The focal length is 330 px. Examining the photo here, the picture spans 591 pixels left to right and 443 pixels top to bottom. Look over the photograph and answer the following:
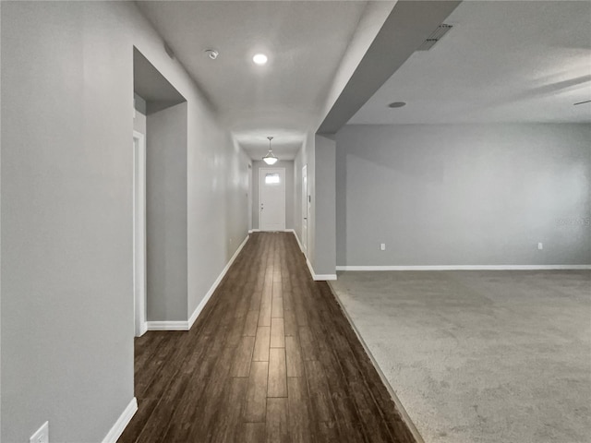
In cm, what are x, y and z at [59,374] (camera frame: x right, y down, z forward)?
(-94, 61, 132)

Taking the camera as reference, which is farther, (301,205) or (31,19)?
(301,205)

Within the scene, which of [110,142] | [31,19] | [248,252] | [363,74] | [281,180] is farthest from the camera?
[281,180]

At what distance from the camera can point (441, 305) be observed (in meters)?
3.97

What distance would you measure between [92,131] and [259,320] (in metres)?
2.49

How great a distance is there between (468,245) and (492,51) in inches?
151

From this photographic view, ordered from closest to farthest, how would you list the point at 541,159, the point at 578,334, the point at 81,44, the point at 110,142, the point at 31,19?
the point at 31,19 < the point at 81,44 < the point at 110,142 < the point at 578,334 < the point at 541,159

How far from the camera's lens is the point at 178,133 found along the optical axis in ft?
10.5

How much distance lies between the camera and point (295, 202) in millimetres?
9969

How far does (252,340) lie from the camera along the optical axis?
301 centimetres

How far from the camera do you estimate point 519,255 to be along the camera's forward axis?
603cm

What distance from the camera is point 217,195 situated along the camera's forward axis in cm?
485

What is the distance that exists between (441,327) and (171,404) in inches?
101

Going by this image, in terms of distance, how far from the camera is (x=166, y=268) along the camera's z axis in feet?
10.6

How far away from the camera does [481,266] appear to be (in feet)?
19.7

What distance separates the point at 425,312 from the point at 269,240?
6.37 m

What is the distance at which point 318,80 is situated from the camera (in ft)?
11.2

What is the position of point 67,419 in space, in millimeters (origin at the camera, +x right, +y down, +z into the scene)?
(-946, 823, 1374)

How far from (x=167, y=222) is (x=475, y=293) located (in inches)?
159

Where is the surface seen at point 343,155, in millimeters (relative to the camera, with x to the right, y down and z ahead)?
(861, -1173, 5875)

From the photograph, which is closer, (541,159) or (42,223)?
(42,223)

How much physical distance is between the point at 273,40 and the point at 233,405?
2.60 m

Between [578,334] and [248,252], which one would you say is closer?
[578,334]
